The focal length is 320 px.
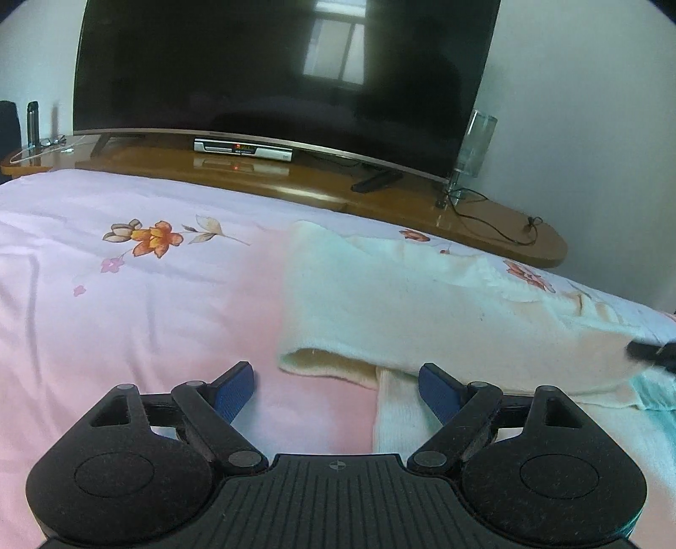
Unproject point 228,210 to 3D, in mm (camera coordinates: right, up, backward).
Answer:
(-99, 72, -263)

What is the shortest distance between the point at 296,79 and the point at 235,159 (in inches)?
9.69

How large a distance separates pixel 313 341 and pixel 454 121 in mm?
690

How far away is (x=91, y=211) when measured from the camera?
8.39 inches

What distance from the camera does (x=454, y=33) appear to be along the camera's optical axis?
1.620ft

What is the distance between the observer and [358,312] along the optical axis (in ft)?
0.599

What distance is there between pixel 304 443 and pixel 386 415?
0.038 m

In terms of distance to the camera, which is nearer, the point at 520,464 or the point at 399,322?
the point at 520,464

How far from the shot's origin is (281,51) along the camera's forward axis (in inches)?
21.90

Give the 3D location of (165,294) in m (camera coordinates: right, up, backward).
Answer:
(-0.098, -0.001, -0.161)

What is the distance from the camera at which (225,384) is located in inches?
4.26

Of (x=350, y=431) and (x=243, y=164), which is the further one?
(x=243, y=164)

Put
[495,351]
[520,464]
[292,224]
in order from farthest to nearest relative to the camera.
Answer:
[292,224]
[495,351]
[520,464]

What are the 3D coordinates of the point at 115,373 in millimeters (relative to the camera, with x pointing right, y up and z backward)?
(-100, -36, -113)

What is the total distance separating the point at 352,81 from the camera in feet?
1.951

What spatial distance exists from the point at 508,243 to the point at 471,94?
1.176 feet

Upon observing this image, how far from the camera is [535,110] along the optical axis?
2.511 feet

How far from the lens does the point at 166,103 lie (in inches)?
24.52

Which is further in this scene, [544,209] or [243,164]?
[544,209]

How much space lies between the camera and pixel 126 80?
56.9 cm

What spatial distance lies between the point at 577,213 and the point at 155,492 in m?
1.341

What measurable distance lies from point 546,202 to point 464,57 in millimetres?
653

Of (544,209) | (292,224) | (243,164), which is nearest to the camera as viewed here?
(292,224)
